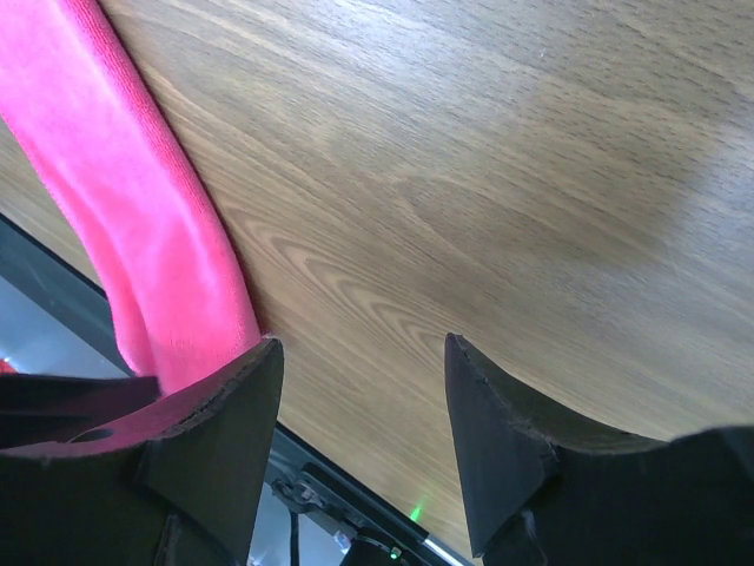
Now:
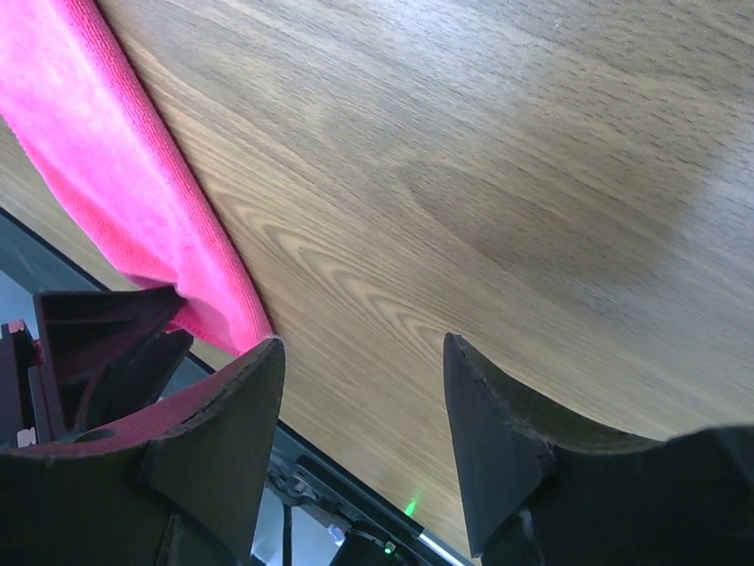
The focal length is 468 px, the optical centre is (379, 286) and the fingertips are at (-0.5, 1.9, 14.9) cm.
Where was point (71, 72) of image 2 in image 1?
[92, 97]
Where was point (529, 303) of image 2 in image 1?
[524, 309]
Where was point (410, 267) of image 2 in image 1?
[412, 276]
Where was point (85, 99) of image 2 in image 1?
[104, 122]
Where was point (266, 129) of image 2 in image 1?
[275, 148]
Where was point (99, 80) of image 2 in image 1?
[119, 104]
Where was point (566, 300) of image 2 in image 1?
[558, 305]
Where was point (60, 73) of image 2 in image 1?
[81, 98]
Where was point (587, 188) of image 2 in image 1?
[574, 200]
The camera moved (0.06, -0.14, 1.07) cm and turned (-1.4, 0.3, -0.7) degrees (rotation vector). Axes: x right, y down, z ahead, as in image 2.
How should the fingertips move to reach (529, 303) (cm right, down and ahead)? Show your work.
Same point in image 1: (524, 309)
Lens distortion: small
With the camera's turn undone = (524, 309) rotated by (1.4, -0.3, 0.7) degrees = (521, 299)
Disparity in x = 521 - 529 = -8 px, too small to triangulate
Depth ≈ 16.9 cm
Right of the camera = (x - centre x) · depth / focal length = (529 - 379) · 16.9 / 468 = 5.4 cm
Down from the camera = (y - centre y) · depth / focal length = (303 - 286) · 16.9 / 468 = 0.6 cm
Offset = (right, down, depth) - fingertips = (5.4, 0.6, 16.9) - (-0.5, 1.9, 14.9) = (5.9, -1.3, 2.0) cm
Between the fingers? no
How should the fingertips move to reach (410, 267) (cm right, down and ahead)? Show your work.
Same point in image 1: (412, 276)
Lens distortion: small
With the camera's turn undone = (412, 276) rotated by (1.4, -0.3, 0.7) degrees = (410, 265)
Disparity in y = 265 - 267 = -2 px, too small to triangulate
Depth ≈ 18.9 cm
Right of the camera = (x - centre x) · depth / focal length = (410 - 379) · 18.9 / 468 = 1.3 cm
Down from the camera = (y - centre y) · depth / focal length = (267 - 286) · 18.9 / 468 = -0.8 cm
Offset = (right, down, depth) - fingertips = (1.3, -0.8, 18.9) - (-0.5, 1.9, 14.9) = (1.8, -2.7, 4.0) cm
Between the fingers? no
